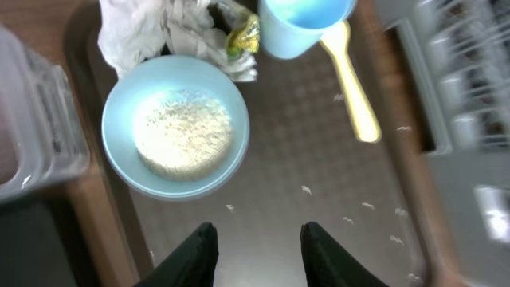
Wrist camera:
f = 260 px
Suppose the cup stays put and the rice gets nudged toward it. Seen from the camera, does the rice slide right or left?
Right

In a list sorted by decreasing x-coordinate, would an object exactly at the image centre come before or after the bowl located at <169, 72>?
Before

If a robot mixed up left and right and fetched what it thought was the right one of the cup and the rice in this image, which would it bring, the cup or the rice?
The rice

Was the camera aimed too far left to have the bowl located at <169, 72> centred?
No

